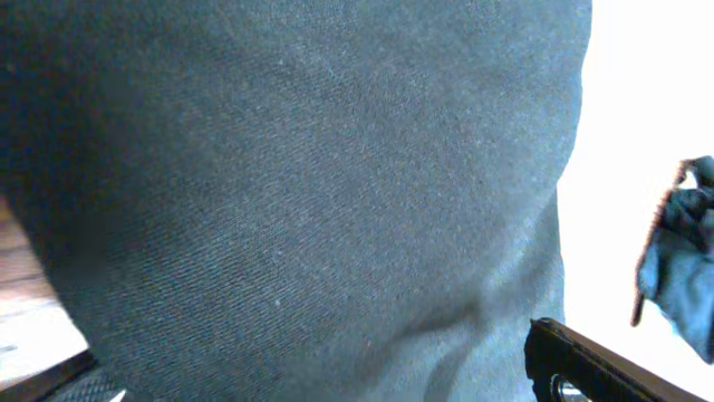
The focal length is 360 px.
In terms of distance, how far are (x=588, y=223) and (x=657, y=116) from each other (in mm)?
180

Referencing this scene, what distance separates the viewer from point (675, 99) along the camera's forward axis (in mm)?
416

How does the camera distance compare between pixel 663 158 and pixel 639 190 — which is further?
pixel 663 158

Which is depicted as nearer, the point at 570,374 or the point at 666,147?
the point at 570,374

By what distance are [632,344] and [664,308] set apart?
92 mm

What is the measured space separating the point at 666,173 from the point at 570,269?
0.295 m

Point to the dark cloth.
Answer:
(302,190)

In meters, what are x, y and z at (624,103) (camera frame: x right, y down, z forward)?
(0.223, -0.082, 0.301)

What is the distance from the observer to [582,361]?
0.072 meters

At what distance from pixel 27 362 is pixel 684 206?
65.6cm

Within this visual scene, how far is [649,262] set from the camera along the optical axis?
1.552 feet

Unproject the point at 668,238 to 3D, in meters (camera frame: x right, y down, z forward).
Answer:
(0.416, 0.049, 0.481)

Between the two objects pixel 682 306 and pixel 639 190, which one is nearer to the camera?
pixel 639 190

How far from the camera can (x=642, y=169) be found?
380 millimetres

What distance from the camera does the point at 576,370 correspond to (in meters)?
0.075

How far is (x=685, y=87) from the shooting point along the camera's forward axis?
0.438m

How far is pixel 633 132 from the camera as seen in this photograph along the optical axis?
33.4 centimetres

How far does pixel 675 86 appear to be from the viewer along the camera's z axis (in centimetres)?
40.4
